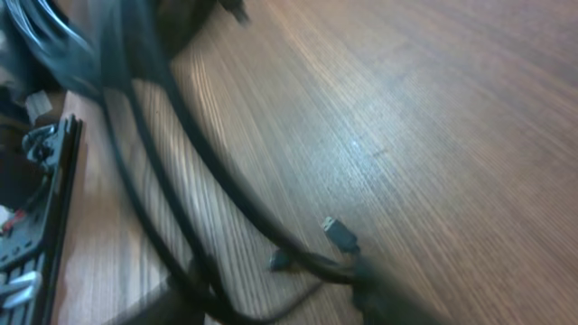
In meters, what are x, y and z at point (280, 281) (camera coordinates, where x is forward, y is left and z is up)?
(0.223, 0.004, -0.091)

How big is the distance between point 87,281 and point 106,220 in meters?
0.07

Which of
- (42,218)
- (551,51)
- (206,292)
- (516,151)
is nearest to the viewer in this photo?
(206,292)

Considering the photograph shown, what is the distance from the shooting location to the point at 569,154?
195 millimetres

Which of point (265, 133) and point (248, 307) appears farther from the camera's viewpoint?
point (265, 133)

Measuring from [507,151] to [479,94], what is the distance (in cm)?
5.8

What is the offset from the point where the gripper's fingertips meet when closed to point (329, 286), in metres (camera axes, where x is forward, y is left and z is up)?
(0.113, -0.031, -0.054)

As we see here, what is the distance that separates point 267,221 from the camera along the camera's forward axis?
25.4 cm

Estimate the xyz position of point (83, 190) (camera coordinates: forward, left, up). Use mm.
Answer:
(383, 267, -37)

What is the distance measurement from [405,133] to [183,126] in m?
0.26

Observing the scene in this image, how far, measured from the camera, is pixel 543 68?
0.767 ft

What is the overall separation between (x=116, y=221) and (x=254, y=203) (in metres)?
0.17

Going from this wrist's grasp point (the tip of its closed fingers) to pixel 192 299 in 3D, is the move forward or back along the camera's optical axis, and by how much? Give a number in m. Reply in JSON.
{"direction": "back", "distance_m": 0.022}

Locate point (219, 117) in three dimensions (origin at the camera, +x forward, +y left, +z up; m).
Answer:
(0.353, 0.081, 0.053)

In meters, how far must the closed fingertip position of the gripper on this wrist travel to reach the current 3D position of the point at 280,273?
0.14

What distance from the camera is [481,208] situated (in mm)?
198

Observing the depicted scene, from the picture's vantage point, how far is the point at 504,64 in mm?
249

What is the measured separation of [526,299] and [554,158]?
98 mm

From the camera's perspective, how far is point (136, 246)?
296mm

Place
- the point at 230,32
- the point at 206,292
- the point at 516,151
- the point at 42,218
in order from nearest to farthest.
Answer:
1. the point at 206,292
2. the point at 516,151
3. the point at 42,218
4. the point at 230,32

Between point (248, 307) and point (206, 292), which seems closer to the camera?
point (206, 292)

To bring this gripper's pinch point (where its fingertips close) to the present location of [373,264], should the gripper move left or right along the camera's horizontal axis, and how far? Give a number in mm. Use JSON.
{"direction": "right", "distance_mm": 62}

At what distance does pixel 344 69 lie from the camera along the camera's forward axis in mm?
317

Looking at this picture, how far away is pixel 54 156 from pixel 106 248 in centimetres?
18.5

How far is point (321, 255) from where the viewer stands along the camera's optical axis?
0.729 ft

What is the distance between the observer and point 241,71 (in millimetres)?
386
